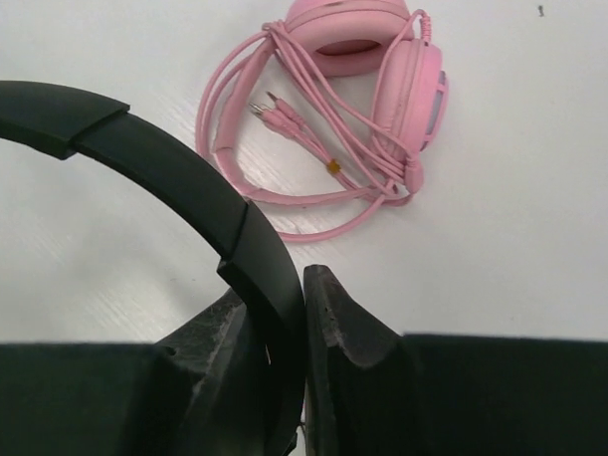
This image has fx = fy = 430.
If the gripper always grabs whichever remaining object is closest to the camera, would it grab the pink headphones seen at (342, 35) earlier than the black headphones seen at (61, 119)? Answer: no
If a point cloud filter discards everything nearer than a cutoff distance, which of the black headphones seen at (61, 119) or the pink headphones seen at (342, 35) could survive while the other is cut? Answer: the pink headphones
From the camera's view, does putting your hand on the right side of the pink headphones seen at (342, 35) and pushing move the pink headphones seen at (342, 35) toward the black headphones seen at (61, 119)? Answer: yes
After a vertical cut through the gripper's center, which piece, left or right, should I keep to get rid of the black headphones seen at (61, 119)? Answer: right
